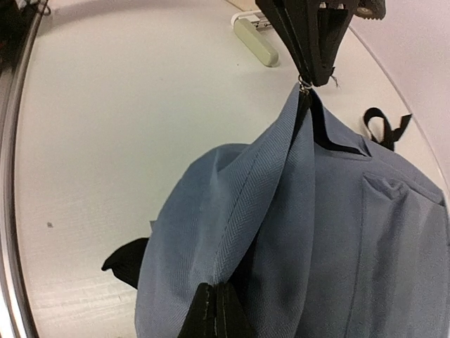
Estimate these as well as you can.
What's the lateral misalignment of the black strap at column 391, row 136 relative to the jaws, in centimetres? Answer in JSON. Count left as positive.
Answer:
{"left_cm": -29.0}
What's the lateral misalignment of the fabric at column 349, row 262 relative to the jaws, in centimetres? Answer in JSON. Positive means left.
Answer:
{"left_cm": -12.7}
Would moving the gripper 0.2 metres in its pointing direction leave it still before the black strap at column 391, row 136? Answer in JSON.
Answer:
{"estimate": true}
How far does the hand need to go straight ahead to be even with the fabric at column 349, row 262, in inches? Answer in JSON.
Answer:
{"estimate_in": 3.2}
